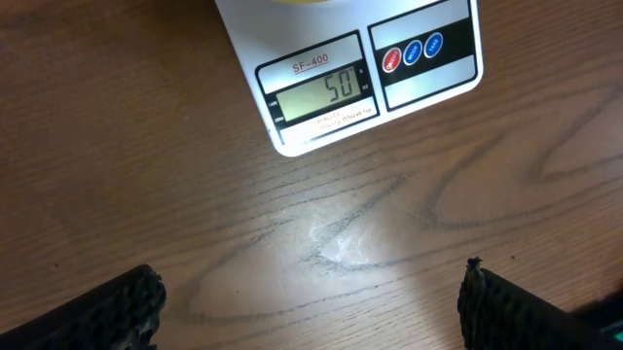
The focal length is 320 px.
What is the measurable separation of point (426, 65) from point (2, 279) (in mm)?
326

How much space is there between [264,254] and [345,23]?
17.0 cm

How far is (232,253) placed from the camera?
0.24 metres

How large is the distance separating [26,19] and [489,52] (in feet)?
0.98

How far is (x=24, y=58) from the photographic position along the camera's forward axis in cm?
18.9

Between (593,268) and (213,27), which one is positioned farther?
(593,268)

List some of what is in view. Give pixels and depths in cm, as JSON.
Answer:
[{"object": "scale", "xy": [370, 79], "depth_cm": 20.2}]

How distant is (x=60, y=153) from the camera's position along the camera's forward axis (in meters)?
0.20

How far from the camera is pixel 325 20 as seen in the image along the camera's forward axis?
18.5 cm

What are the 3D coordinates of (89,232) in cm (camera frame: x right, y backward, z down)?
(-15.8, -22.0, 4.0)

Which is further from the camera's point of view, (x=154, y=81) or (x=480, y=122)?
(x=480, y=122)

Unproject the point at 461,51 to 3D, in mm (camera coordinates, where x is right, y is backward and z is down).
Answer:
(97, -205, -81)

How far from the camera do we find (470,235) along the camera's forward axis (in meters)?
0.26

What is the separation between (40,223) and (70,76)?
0.10 metres

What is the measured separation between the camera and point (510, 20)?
22.3cm

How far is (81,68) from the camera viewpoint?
0.19m

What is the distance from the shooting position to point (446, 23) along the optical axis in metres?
0.20

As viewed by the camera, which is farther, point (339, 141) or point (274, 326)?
point (274, 326)
